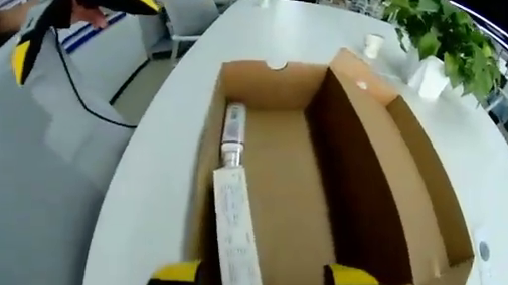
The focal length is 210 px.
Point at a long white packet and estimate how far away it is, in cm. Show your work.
Position in the image: (235, 229)
Opposite edges: (217, 240), (253, 235)
Size in the image = √((253 − 217)² + (240 − 235)²) = 36 px
Actual size ≈ 2.7 cm
Depth = focal length × actual size ÷ size in the image = 210 × 2.7 ÷ 36 = 15.8 cm
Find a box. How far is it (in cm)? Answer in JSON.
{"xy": [286, 198], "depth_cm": 23.9}
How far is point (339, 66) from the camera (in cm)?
26.7
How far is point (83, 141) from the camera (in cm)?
22.5
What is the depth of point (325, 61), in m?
0.476
